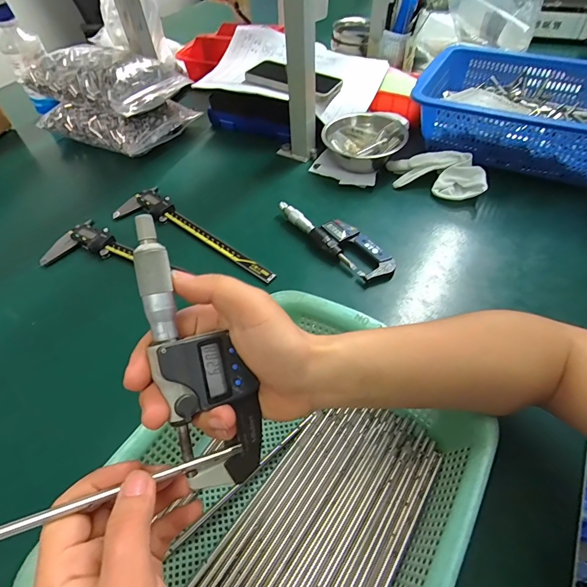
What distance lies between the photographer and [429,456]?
0.297m

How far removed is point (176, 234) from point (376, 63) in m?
0.502

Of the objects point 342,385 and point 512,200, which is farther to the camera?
point 512,200

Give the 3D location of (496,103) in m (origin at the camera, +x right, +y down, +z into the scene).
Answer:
(0.314, -0.294, 0.563)

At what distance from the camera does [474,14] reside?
2.305ft

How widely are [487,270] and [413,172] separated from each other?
196 mm

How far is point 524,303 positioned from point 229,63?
654mm

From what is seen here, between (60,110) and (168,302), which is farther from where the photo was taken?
(60,110)

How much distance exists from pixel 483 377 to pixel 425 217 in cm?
33.5

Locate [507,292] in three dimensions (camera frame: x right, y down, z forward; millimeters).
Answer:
(248, -1, 423)

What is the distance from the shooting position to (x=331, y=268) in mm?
462

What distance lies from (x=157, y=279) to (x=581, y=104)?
0.780 meters

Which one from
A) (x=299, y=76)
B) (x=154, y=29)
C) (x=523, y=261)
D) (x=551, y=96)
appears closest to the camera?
(x=523, y=261)

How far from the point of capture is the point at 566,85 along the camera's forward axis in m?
0.610

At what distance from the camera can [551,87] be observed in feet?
2.037

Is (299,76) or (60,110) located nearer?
(299,76)

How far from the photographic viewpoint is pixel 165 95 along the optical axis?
619mm

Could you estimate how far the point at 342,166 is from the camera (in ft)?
1.915

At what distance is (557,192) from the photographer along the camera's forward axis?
53.3 cm

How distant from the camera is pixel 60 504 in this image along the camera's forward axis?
0.183 metres

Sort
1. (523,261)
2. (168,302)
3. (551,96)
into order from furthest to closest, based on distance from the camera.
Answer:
(551,96) → (523,261) → (168,302)

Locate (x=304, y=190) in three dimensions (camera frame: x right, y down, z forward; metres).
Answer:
(0.017, -0.158, 0.563)

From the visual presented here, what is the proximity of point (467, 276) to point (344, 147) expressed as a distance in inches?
11.08
